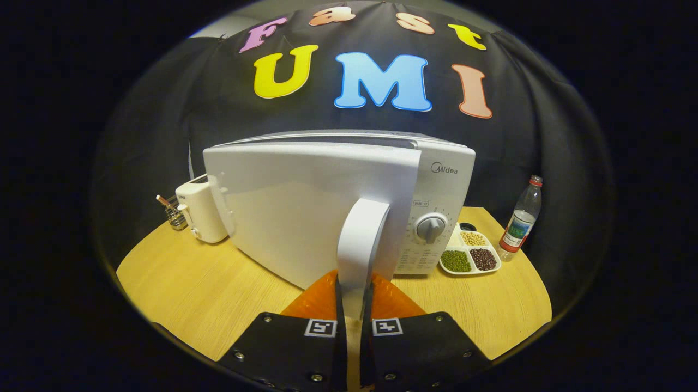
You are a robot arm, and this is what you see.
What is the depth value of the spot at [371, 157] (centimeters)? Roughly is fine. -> About 10 centimeters
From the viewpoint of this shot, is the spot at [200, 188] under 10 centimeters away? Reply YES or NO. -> NO
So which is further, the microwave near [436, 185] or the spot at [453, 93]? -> The spot at [453, 93]
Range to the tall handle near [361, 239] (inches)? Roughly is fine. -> About 4 inches
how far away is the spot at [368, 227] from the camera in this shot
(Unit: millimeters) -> About 95 millimeters
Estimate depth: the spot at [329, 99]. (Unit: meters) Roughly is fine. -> About 0.54 meters
